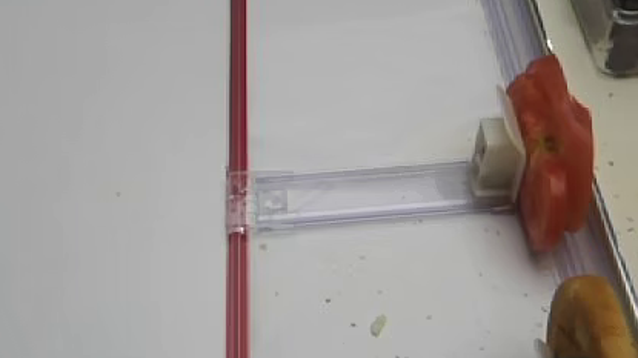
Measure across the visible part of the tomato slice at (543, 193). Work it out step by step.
Physical size ≈ 4.7 cm
Edges: (543, 152), (543, 252)
Size in pixels = 252 - 152 = 100 px
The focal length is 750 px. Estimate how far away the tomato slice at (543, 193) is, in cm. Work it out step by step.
Depth = focal length × physical size / size in pixels = 750 × 4.7 / 100 = 35.2 cm
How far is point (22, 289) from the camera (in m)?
0.382
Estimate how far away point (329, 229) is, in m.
0.397
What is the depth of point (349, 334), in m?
0.363
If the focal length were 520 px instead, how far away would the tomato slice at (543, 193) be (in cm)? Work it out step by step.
Depth = focal length × physical size / size in pixels = 520 × 4.7 / 100 = 24.4 cm
